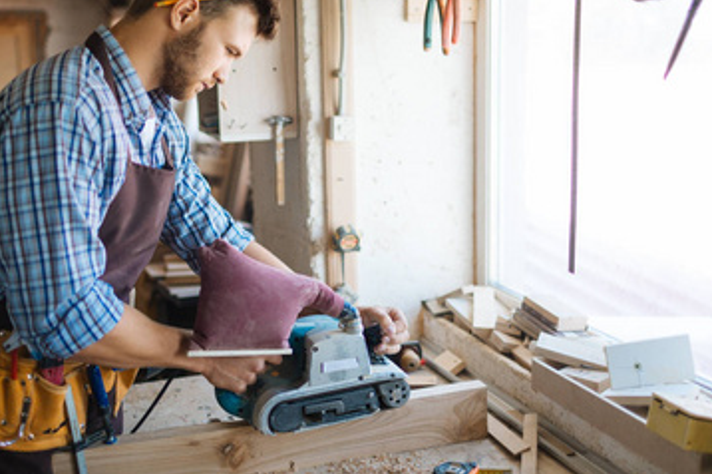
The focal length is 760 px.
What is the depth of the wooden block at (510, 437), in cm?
177.4
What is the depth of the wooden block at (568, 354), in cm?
181.3
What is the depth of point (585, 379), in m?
1.682
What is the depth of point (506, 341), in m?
2.096
